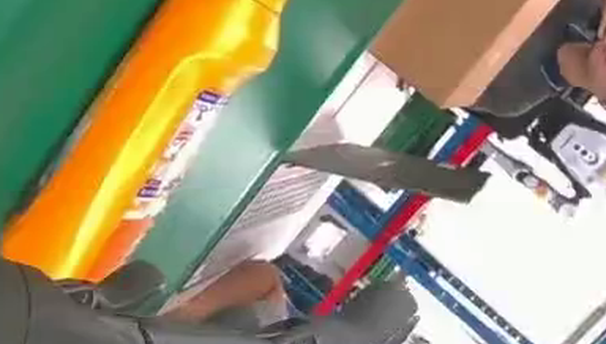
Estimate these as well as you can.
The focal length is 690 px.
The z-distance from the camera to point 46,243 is 16.3 in.
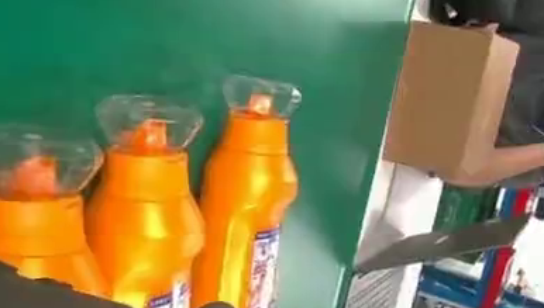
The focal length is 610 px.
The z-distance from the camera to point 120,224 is 14.3 in.
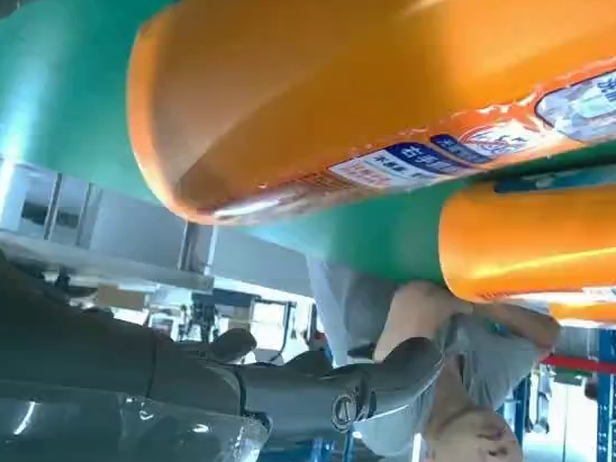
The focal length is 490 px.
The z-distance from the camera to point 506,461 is 29.6 in.
